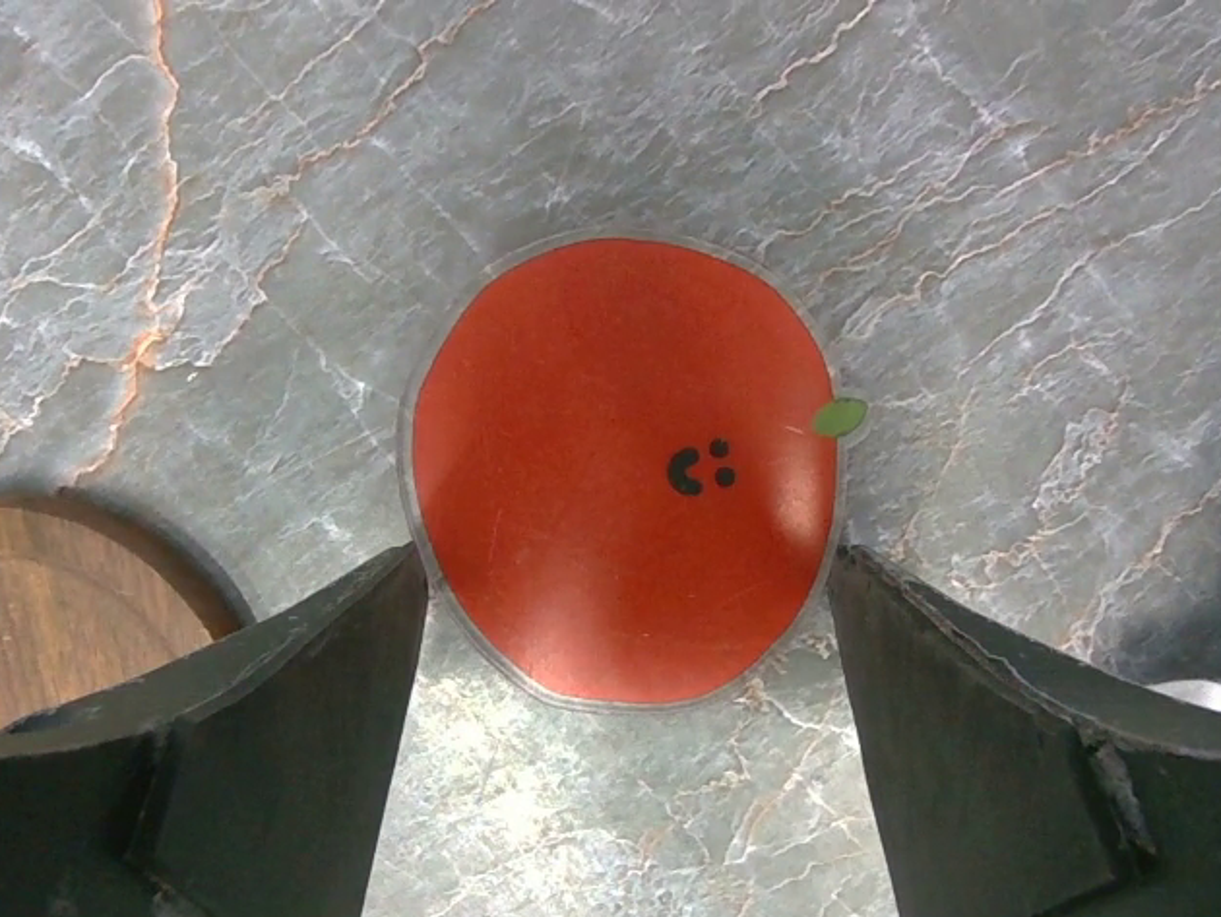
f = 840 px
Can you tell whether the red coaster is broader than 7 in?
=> No.
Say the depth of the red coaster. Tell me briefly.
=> 6 in.
